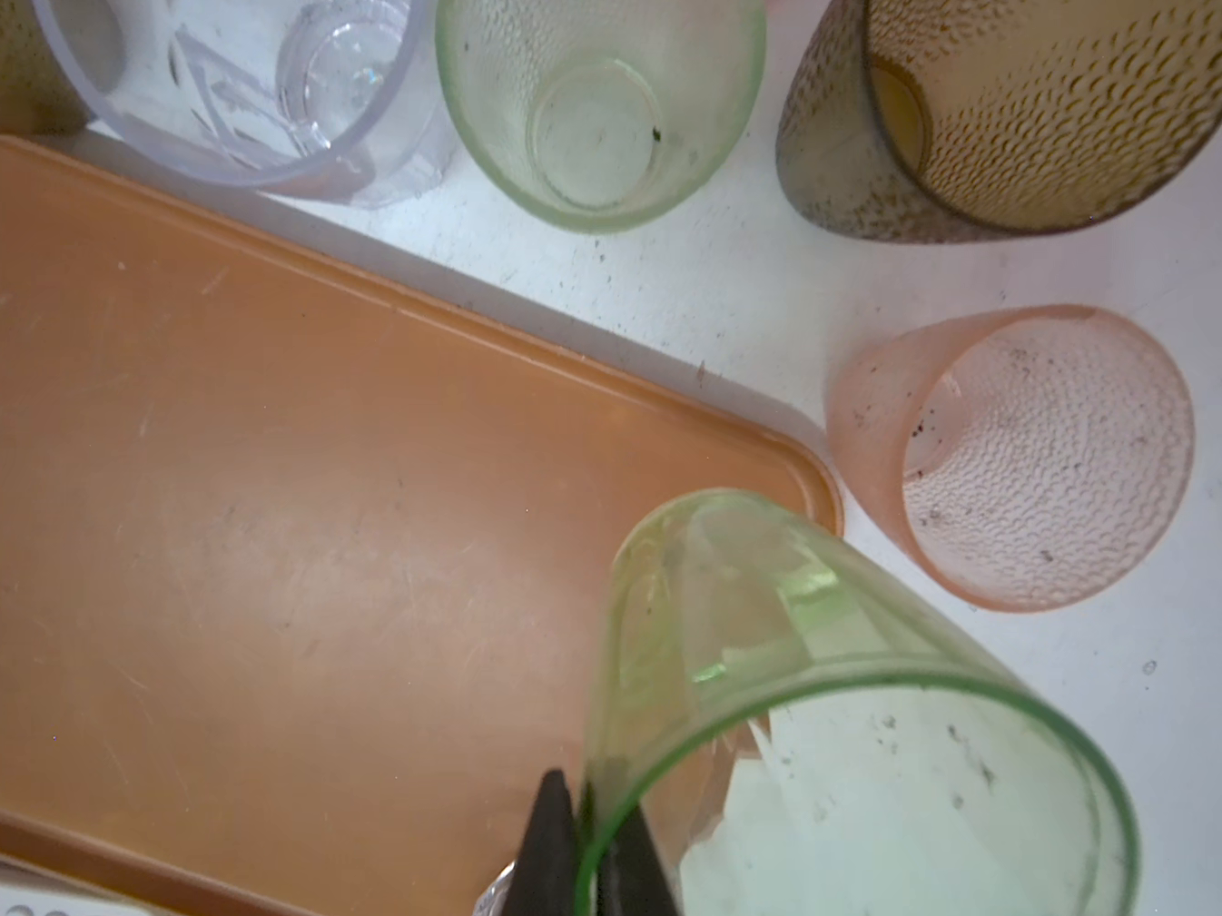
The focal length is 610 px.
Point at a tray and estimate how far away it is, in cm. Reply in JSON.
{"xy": [209, 514], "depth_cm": 23.6}
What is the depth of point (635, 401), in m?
0.23
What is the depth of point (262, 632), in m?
0.25
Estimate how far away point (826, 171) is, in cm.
16.1
